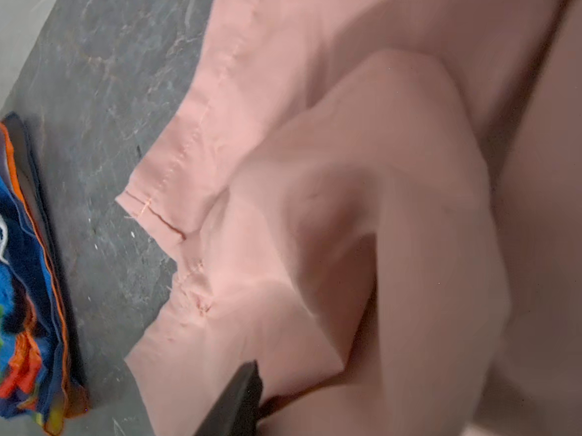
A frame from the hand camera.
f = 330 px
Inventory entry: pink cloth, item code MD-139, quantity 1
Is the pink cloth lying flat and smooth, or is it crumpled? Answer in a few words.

Crumpled, with raised folds

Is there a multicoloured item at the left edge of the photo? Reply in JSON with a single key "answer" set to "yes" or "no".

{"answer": "yes"}

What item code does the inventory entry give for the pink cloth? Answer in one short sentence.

The item code for the pink cloth is MD-139.

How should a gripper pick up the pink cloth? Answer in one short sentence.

Pinch a raised fold gently and lift slowly so the loose threads don't snag.

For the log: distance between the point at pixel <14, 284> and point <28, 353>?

7.2 centimeters

